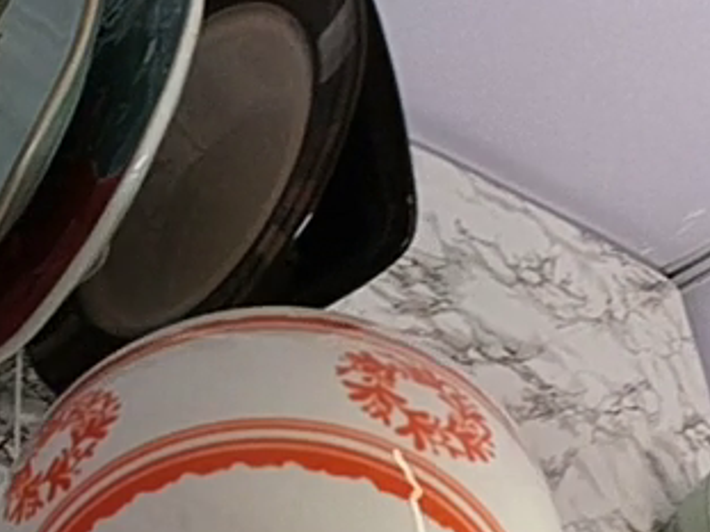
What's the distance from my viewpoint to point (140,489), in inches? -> Roughly 4 in.
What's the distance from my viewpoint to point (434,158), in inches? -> Roughly 28 in.
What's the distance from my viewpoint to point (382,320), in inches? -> Roughly 22 in.
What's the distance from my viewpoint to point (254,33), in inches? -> Roughly 13 in.
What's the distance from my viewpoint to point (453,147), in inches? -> Roughly 29 in.
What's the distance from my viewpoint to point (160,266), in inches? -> Roughly 12 in.
